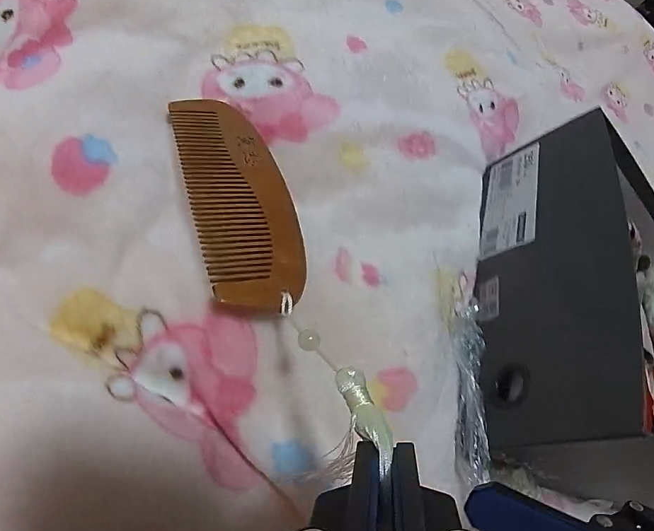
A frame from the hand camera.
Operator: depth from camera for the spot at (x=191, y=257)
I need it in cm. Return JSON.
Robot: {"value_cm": 16.9}
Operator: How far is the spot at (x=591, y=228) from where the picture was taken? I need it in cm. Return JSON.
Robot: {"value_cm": 20.5}
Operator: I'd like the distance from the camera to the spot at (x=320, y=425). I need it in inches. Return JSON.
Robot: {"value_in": 6.5}
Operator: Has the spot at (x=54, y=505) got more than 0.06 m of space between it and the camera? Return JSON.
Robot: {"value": true}
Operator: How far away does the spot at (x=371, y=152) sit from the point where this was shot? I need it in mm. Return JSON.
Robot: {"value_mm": 239}
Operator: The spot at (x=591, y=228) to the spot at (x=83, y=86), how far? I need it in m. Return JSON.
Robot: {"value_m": 0.264}
